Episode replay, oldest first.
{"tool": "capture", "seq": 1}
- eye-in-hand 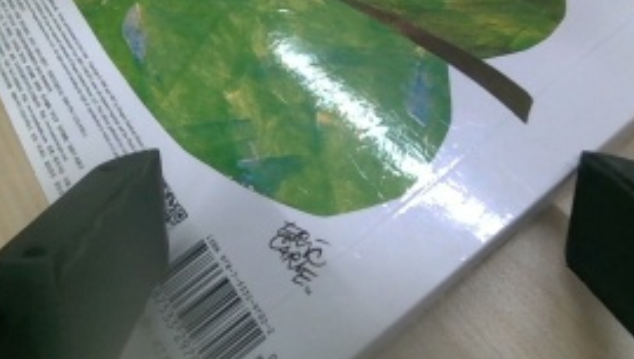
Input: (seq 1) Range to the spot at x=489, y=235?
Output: The photo places the spot at x=489, y=235 at a depth of 3.4 in.
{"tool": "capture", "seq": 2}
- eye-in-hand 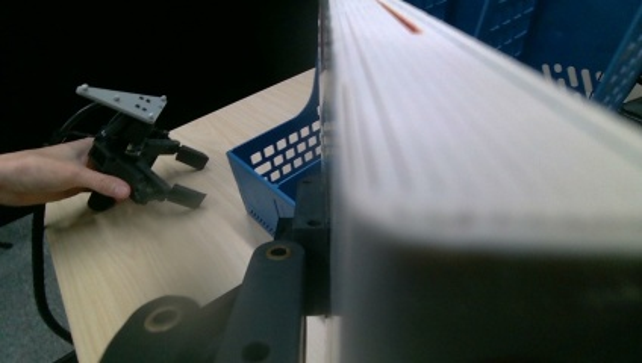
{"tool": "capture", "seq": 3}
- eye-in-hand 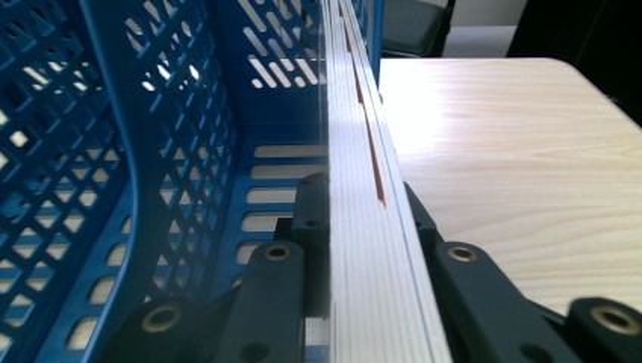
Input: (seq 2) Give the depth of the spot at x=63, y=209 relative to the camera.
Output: By my estimate, the spot at x=63, y=209 is 17.0 in from the camera.
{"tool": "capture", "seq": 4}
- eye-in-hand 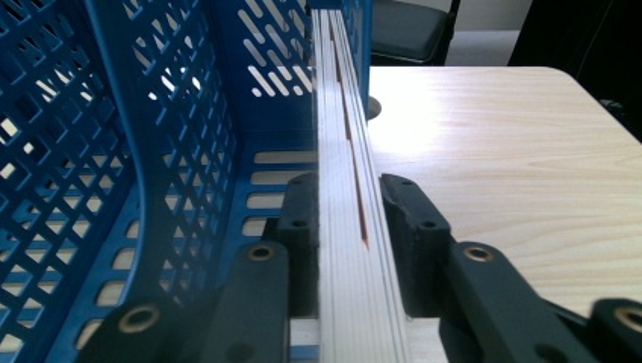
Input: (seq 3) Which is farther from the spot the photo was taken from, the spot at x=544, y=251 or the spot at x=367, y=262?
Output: Comparing the spot at x=544, y=251 with the spot at x=367, y=262, the object at greater depth is the spot at x=544, y=251.
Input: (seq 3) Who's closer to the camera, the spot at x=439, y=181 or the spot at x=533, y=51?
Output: Looking at the spot at x=439, y=181 and the spot at x=533, y=51, what sits nearer the lens is the spot at x=439, y=181.
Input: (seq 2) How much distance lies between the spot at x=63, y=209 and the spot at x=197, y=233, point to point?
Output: The distance separating the spot at x=63, y=209 and the spot at x=197, y=233 is roughly 8.3 in.
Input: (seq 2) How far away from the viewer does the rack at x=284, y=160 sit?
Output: Seen from the camera, the rack at x=284, y=160 lies at a depth of 15.4 in.
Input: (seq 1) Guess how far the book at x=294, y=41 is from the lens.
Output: Looking through the camera, the book at x=294, y=41 is about 4.1 in away.
